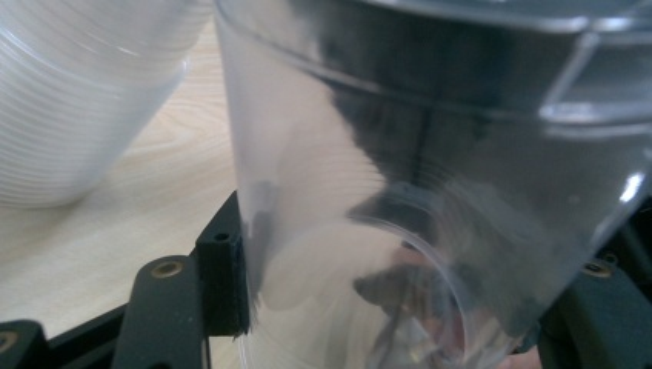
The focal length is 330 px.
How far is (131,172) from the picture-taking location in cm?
20.4

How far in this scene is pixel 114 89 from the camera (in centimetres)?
11.6

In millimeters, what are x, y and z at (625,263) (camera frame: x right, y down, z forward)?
(129, 34, 143)

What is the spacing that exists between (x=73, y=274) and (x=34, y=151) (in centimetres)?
6.3

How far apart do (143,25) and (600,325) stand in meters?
0.13

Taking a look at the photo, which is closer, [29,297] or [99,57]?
[99,57]

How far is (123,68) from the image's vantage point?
112 mm

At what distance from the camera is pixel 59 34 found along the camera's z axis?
0.322ft

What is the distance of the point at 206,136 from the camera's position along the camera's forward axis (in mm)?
268

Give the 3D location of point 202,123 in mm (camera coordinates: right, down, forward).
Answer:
(-101, -50, 271)

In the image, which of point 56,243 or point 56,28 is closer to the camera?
point 56,28

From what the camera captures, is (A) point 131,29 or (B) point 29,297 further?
(B) point 29,297

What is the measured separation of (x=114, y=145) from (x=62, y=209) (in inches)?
2.02

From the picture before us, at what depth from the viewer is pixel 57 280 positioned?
15.1 cm

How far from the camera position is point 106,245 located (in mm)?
174

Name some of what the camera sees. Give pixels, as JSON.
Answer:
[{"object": "cup", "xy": [400, 191]}]

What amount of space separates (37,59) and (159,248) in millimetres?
120

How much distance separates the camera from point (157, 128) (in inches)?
9.25
